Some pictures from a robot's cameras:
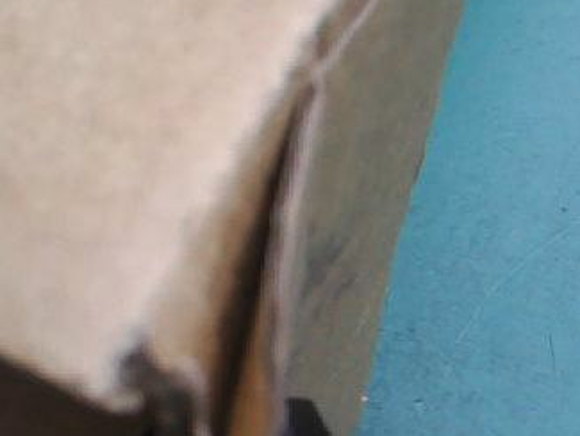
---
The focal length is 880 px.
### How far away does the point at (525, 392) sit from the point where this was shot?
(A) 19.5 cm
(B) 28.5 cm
(B)

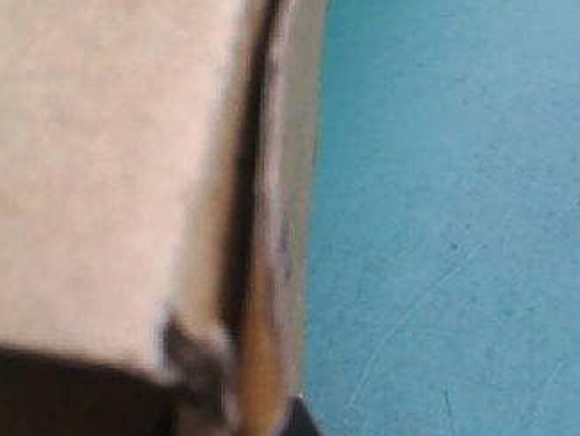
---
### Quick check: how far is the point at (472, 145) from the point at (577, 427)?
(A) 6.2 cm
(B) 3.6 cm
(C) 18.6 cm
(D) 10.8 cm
(D)

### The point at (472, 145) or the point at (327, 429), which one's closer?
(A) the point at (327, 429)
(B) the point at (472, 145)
(A)

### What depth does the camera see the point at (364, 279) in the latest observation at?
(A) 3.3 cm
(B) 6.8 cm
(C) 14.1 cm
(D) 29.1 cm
(D)

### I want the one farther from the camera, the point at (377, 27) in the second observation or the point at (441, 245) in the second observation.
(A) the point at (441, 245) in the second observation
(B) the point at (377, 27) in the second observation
(B)

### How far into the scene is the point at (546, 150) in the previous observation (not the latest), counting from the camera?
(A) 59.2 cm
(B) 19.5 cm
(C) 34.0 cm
(C)

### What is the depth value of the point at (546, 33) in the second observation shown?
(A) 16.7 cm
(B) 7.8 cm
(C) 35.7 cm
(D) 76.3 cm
(C)

